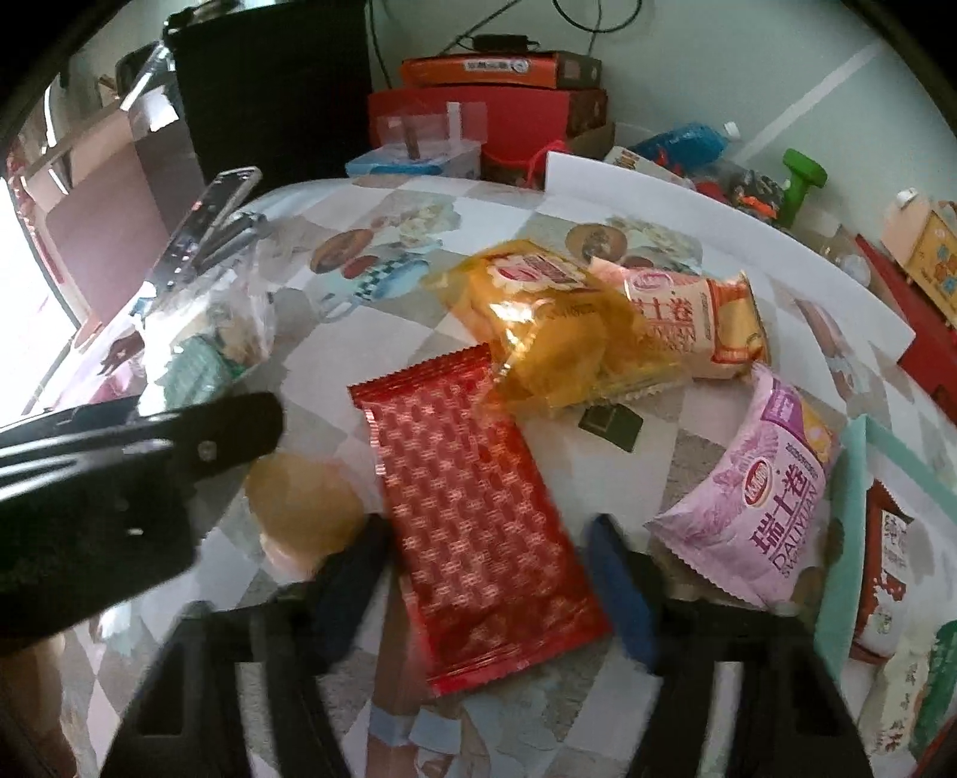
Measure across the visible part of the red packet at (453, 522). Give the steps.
Real size ≈ 5.2 cm
Edges: (399, 541), (547, 491)
Apparent size = √((547 - 399)² + (541 - 491)²) = 156 px
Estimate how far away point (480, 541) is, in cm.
11.3
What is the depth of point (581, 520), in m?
0.124
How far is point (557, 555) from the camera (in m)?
0.110
